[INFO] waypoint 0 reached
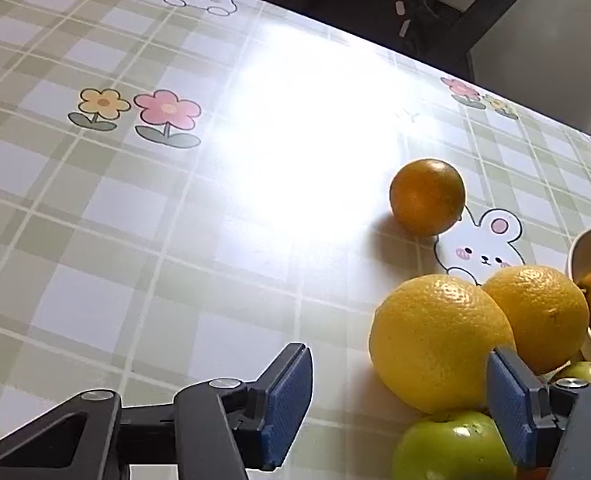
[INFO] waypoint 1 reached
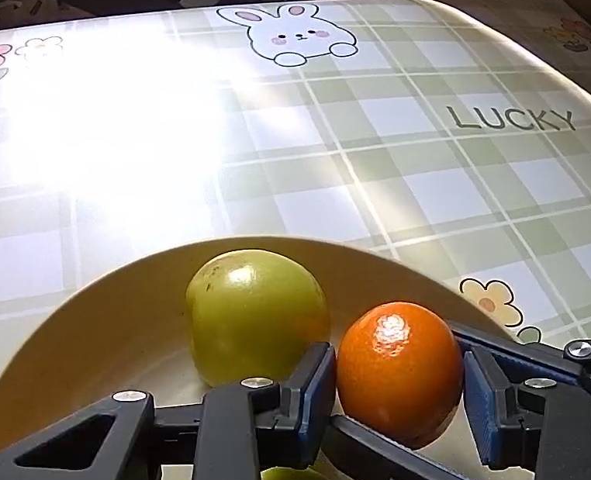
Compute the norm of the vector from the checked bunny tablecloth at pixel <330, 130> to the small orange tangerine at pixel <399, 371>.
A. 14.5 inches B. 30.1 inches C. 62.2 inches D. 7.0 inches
D

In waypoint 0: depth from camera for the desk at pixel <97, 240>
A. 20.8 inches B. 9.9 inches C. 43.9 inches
B

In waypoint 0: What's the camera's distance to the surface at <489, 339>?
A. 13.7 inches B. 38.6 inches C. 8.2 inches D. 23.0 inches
C

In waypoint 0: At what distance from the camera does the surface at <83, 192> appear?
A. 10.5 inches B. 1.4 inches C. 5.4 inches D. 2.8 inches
A

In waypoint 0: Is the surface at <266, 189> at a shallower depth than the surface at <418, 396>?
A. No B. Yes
A

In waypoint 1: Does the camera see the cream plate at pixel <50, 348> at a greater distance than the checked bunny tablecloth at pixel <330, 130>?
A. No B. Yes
A

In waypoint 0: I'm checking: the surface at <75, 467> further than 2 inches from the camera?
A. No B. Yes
B

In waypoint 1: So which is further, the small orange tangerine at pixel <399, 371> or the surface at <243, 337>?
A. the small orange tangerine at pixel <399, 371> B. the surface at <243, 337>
B

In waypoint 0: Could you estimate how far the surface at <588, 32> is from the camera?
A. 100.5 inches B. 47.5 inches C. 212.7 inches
B

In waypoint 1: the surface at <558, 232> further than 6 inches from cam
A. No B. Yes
B

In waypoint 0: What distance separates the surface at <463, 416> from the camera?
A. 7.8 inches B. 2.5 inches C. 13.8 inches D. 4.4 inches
A

